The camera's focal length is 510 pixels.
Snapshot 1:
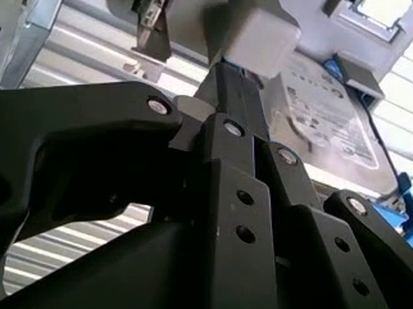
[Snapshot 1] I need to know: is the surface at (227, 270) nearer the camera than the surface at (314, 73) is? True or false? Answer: true
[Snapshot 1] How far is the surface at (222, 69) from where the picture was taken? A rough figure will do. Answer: 6 in
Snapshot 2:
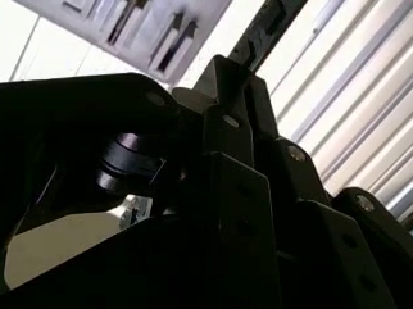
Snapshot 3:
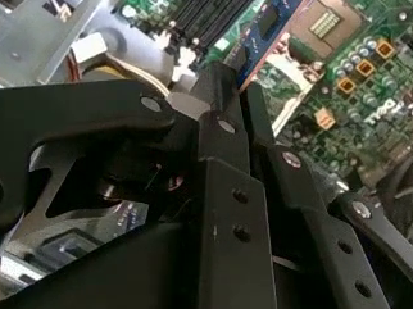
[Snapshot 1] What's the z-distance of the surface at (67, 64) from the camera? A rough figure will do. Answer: 15 in
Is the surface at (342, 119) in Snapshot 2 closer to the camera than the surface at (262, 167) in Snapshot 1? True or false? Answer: false
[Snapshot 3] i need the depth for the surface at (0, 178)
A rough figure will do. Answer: 3 in
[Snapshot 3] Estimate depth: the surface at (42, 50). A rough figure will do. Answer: 10 in
